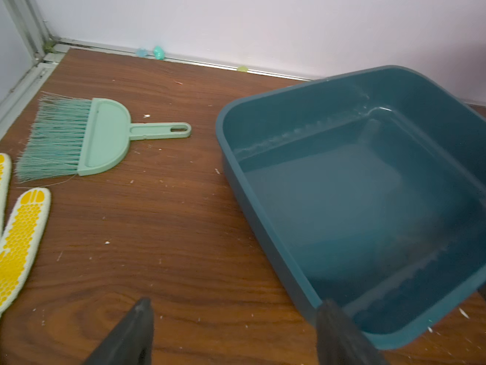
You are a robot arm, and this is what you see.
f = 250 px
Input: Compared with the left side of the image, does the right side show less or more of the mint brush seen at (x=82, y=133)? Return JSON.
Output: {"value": "less"}
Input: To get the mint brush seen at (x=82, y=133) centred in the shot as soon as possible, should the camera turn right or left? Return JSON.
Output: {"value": "left"}
